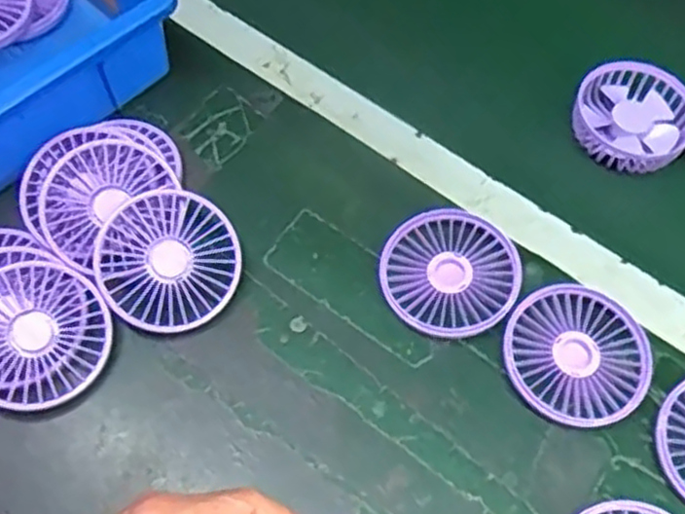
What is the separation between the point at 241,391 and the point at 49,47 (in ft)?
1.083

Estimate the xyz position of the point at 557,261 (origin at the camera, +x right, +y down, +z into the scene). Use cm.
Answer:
(14.4, 0.3, 49.6)

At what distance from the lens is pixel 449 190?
532 mm

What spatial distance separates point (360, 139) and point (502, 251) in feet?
0.455

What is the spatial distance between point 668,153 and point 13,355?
1.541ft

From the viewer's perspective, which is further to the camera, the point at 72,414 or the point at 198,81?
the point at 198,81

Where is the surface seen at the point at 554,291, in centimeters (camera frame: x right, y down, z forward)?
(13.4, 2.2, 47.0)

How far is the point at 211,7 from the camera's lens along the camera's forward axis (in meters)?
0.599

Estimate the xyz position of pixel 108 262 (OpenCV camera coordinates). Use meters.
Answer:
(-0.144, 0.003, 0.458)

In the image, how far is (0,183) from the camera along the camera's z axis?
1.625ft

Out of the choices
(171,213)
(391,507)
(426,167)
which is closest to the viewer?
(391,507)

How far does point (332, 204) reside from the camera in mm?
515

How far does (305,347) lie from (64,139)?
0.212 m

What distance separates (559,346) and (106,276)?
28.3 cm

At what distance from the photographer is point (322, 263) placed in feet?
1.614

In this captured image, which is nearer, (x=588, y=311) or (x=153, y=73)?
(x=588, y=311)

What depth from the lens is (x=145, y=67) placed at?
53.3 centimetres

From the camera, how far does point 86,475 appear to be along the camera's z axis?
42.7 centimetres

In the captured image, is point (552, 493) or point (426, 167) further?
point (426, 167)

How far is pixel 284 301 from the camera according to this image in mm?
481

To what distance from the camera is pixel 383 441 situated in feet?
1.441

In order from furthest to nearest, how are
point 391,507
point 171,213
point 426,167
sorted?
point 426,167, point 171,213, point 391,507

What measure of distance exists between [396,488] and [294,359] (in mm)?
99
